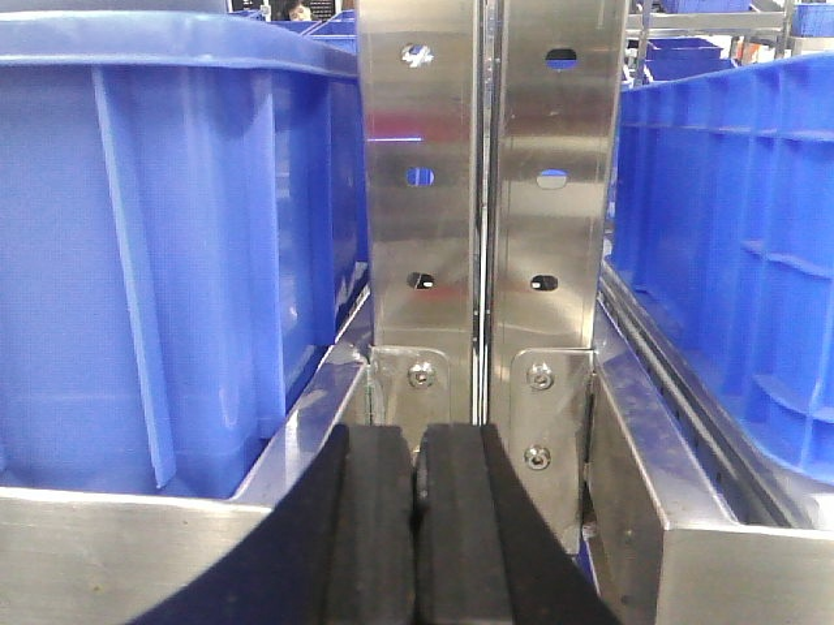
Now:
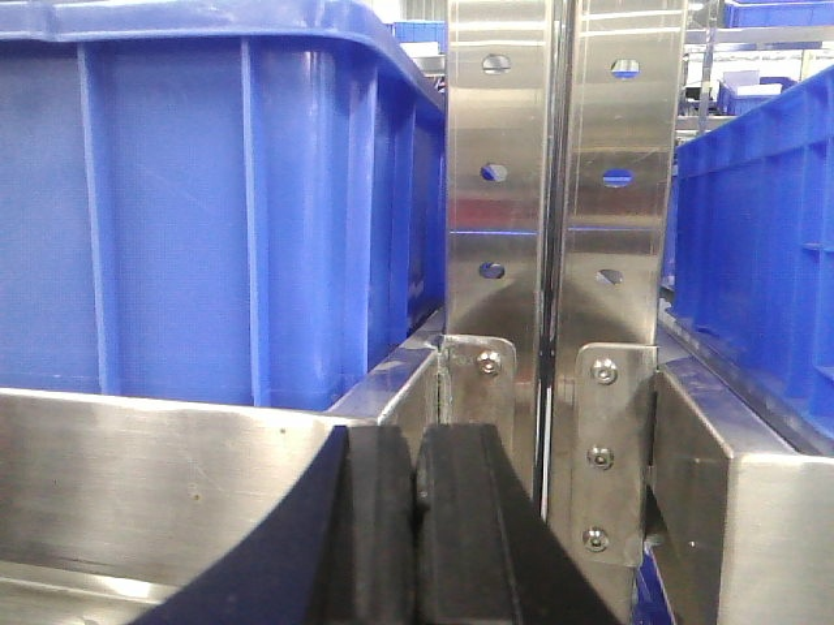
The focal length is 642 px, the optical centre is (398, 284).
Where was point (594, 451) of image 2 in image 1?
[531, 452]
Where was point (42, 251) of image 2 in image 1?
out of view
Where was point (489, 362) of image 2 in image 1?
[421, 373]
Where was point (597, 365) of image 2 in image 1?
[533, 370]
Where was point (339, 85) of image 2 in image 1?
[225, 107]
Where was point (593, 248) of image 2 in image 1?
[528, 253]
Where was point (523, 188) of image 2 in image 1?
[451, 194]
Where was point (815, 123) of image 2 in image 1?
[763, 111]
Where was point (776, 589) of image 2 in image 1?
out of view
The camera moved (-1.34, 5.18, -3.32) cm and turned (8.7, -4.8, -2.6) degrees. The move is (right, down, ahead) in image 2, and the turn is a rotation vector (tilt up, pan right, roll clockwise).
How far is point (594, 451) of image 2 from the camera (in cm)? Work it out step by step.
In image 1: (531, 452)
Lens distortion: small
Without the rotation = (531, 452) rotated by (-8.7, 4.8, 2.6) degrees = (587, 574)
Parallax in y = 574 - 451 = 123 px
Pixels from centre = 574 - 284 = 290 px
Depth = (focal length × move down - pixels from centre × move ahead) / parallax = (642 × 5.18 - 290 × (-3.32)) / 123 = (3325.56 - (-962.8)) / 123 = 4288.36 / 123 = 34.9 cm
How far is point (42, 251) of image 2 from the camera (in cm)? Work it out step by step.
In image 1: out of view, so can't triangulate
Depth ≈ 26.9 cm
